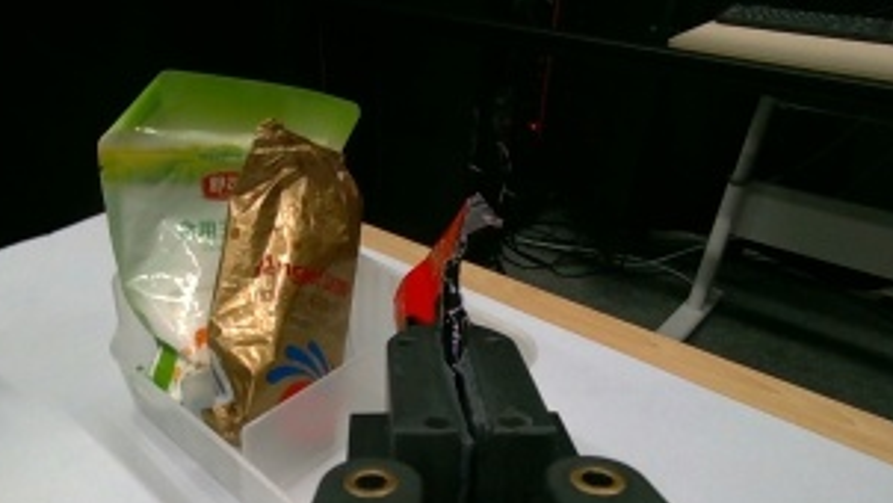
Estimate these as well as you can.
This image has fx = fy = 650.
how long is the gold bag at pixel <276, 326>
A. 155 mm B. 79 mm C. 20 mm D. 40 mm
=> A.
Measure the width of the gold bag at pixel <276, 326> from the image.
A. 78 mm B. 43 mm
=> A.
